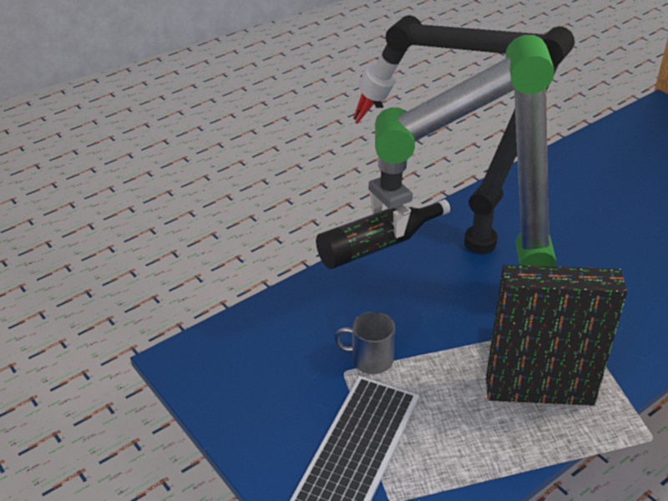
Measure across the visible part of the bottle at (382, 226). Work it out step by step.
Real size ≈ 7.5 cm
Endpoints: (377, 212), (390, 247)
Size in the image = √((390 − 377)² + (247 − 212)²) = 37 px
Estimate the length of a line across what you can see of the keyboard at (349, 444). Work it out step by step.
Real size ≈ 13.0 cm
Endpoints: (327, 433), (387, 465)
Size in the image = √((387 − 327)² + (465 − 433)²) = 68 px
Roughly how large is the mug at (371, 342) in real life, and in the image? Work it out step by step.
Real size ≈ 12.1 cm
Endpoints: (355, 319), (389, 367)
Size in the image = √((389 − 355)² + (367 − 319)²) = 59 px
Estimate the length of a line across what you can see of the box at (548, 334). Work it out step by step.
Real size ≈ 21.7 cm
Endpoints: (493, 332), (614, 337)
Size in the image = √((614 − 493)² + (337 − 332)²) = 121 px
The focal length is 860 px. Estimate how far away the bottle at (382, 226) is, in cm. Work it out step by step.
Distance from the camera = focal length × real size ÷ size in the image = 860 × 7.5 ÷ 37 = 174.3 cm
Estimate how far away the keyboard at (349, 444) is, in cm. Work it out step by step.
Distance from the camera = focal length × real size ÷ size in the image = 860 × 13.0 ÷ 68 = 164.4 cm
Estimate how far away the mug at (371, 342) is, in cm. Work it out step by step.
Distance from the camera = focal length × real size ÷ size in the image = 860 × 12.1 ÷ 59 = 176.4 cm
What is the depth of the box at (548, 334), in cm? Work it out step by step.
Distance from the camera = focal length × real size ÷ size in the image = 860 × 21.7 ÷ 121 = 154.2 cm
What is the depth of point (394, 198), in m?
1.689
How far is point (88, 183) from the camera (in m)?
3.693
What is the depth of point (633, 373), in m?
1.758
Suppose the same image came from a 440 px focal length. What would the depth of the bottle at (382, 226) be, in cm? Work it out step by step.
Distance from the camera = focal length × real size ÷ size in the image = 440 × 7.5 ÷ 37 = 89.2 cm
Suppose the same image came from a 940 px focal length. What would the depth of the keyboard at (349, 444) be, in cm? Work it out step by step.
Distance from the camera = focal length × real size ÷ size in the image = 940 × 13.0 ÷ 68 = 179.7 cm
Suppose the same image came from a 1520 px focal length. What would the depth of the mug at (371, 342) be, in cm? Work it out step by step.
Distance from the camera = focal length × real size ÷ size in the image = 1520 × 12.1 ÷ 59 = 311.7 cm
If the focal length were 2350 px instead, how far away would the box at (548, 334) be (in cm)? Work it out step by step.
Distance from the camera = focal length × real size ÷ size in the image = 2350 × 21.7 ÷ 121 = 421.4 cm
